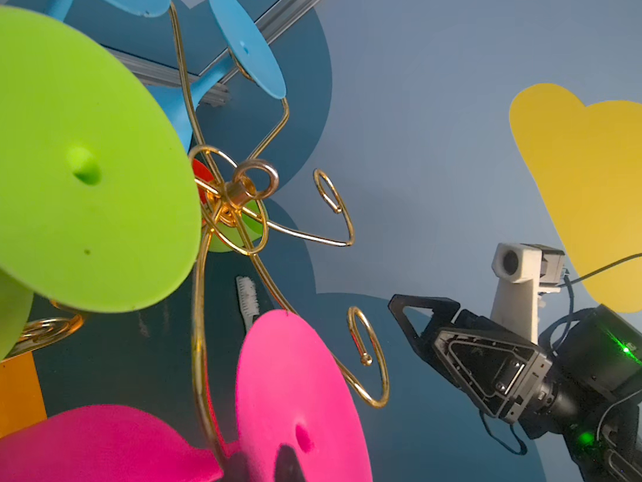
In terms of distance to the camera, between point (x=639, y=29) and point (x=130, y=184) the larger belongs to point (x=639, y=29).
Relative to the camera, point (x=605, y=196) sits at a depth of 26.4in.
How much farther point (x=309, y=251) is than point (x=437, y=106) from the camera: 4.6in.
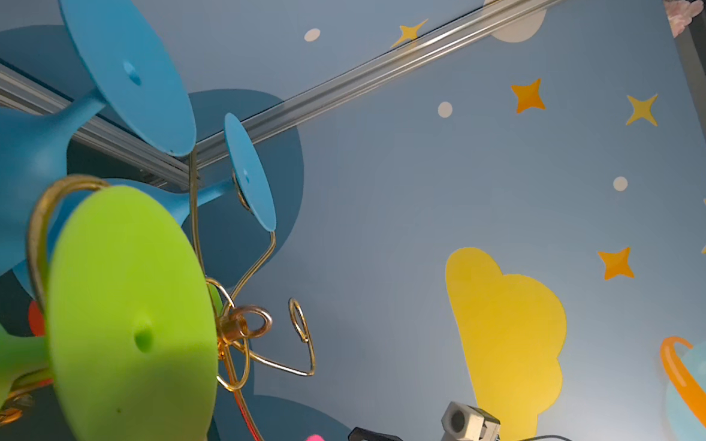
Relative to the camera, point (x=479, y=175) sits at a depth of 30.8in.
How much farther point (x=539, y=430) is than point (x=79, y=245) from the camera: 25.8in.
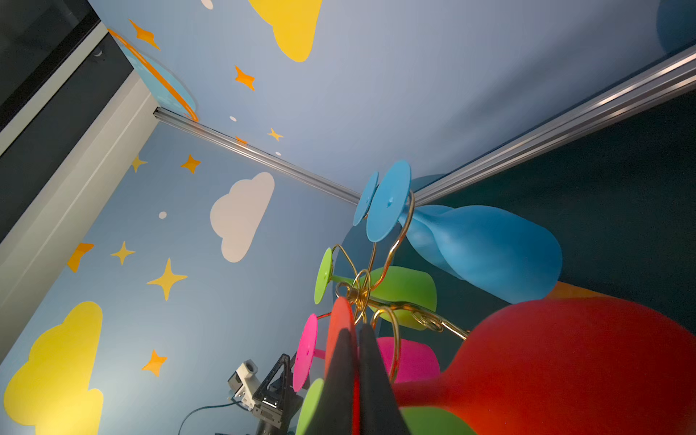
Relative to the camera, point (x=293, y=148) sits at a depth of 32.1in.
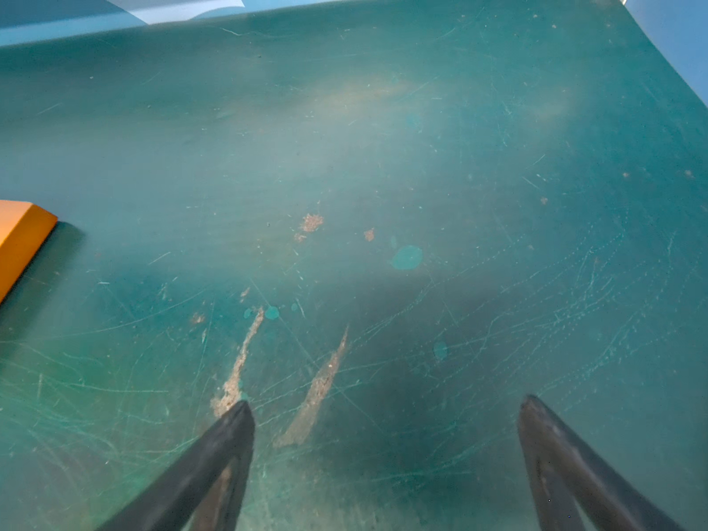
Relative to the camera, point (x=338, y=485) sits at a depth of 5.7in.
